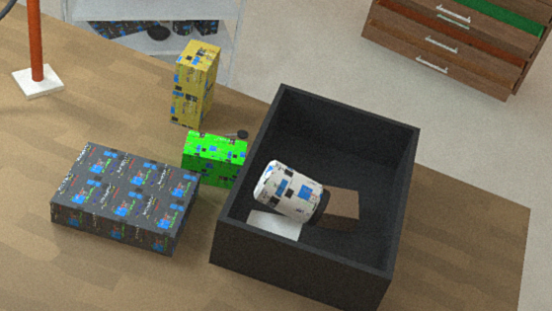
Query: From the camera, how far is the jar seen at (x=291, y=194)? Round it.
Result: 1.2 m
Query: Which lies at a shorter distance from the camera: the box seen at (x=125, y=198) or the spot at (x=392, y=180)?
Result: the box seen at (x=125, y=198)
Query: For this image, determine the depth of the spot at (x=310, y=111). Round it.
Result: 1.4 m
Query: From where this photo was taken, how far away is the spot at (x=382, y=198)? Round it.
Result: 1.4 m
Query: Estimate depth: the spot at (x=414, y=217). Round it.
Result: 1.4 m
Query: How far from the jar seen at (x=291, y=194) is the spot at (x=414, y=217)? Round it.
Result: 0.3 m
